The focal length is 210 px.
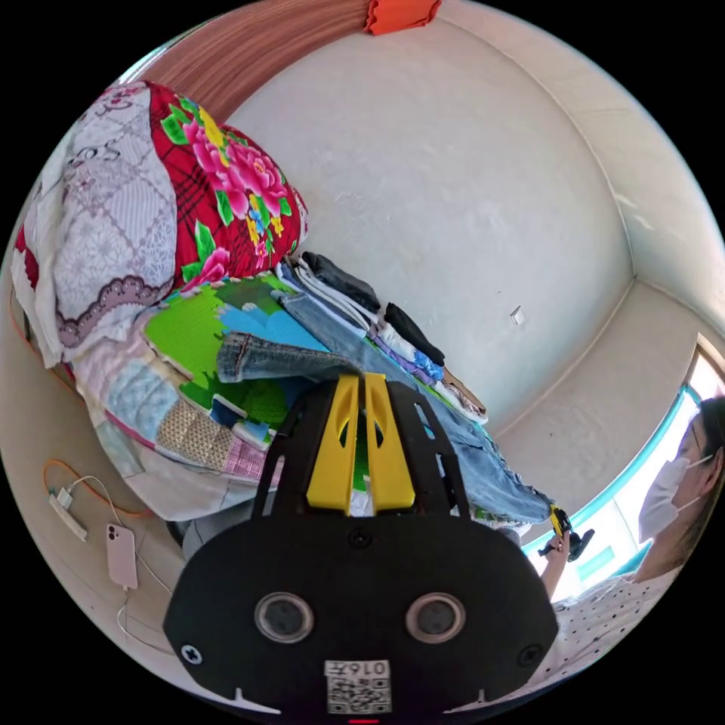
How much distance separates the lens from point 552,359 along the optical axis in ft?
4.568

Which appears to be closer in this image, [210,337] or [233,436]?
[233,436]

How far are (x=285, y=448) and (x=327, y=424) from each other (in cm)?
2.0

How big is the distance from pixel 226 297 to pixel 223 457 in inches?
11.55

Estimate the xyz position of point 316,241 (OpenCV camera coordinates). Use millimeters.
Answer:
(-237, -619, 912)

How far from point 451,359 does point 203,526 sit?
1.402 meters

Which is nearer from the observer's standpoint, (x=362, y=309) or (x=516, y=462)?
(x=362, y=309)

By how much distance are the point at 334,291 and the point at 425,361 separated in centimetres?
46.4

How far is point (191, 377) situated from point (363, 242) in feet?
3.246

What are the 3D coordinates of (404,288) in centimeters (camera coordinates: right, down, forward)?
(21.0, -42.8, 107.1)

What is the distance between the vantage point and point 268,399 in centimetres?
26.4

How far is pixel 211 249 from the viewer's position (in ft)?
0.789

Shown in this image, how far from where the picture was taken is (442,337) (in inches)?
48.59

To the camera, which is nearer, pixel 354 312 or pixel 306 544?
pixel 306 544

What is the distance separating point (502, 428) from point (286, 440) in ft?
7.310

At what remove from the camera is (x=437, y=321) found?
117.6 centimetres

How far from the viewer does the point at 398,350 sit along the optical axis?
84.9 cm

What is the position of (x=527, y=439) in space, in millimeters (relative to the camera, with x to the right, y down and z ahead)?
(1483, 638, 1545)

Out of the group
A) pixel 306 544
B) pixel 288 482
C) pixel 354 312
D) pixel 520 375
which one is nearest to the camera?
pixel 306 544

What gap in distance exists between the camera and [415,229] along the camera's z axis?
35.84 inches

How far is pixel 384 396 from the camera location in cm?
10.2

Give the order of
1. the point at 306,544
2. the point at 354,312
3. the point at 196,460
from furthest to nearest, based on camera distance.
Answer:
the point at 354,312 → the point at 196,460 → the point at 306,544

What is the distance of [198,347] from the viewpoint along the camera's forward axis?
226 millimetres
